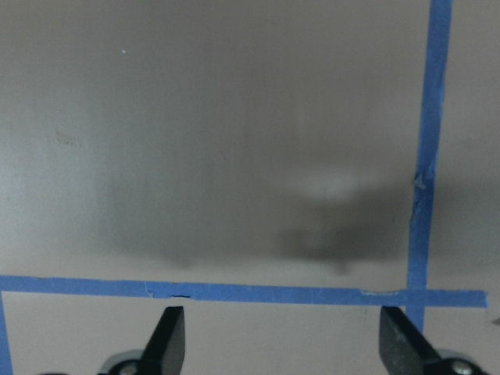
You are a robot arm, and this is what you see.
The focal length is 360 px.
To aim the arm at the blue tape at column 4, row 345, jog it 16.3 cm left and 4.3 cm down.
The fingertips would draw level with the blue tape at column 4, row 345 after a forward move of 5.3 cm.
